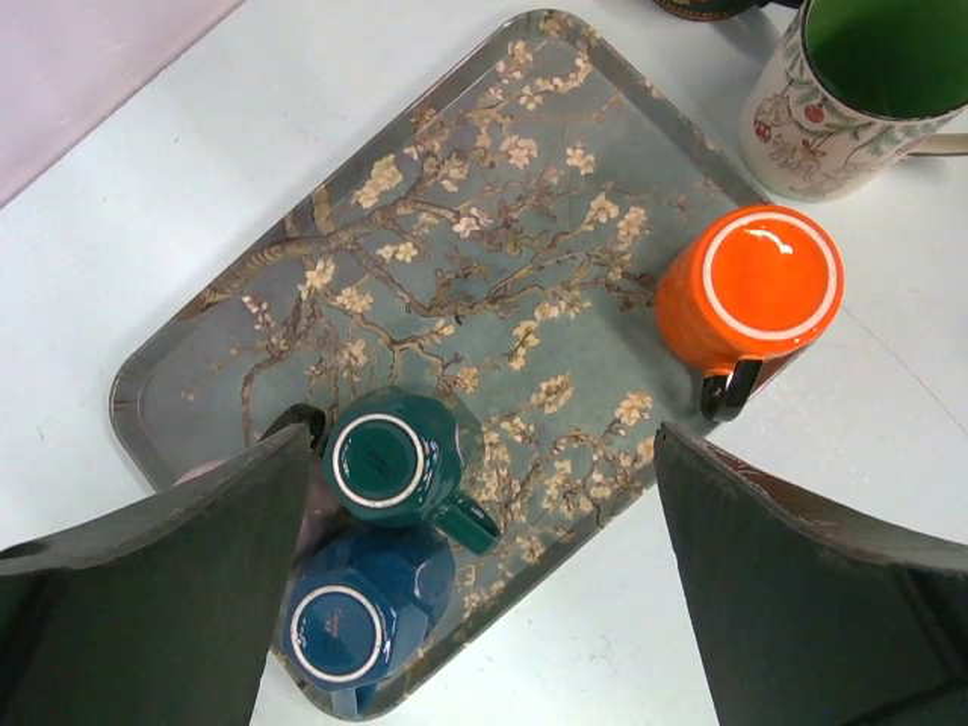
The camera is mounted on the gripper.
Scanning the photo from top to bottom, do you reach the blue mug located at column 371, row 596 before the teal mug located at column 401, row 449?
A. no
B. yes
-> A
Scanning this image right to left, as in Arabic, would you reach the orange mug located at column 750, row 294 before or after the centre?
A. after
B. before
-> B
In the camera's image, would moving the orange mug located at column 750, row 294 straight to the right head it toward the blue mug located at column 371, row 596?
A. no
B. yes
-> A
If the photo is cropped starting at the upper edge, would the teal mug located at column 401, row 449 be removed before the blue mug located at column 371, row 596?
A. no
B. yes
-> B
